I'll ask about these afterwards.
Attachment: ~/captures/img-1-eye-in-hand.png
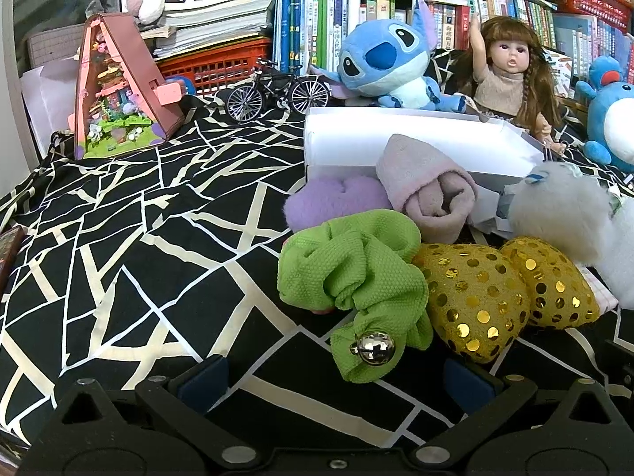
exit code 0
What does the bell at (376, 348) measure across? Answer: roughly 1.5 cm
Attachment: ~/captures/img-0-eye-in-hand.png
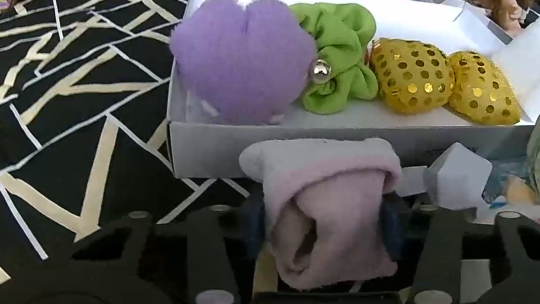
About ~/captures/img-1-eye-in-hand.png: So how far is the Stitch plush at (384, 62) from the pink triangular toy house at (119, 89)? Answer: roughly 41.0 cm
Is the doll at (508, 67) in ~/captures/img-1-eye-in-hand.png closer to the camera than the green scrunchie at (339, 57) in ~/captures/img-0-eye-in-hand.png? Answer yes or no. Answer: no
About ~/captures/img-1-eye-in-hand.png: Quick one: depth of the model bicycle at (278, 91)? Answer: roughly 49.3 cm
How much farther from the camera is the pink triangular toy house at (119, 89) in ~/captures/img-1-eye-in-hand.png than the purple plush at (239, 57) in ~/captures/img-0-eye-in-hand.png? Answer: 17.0 cm
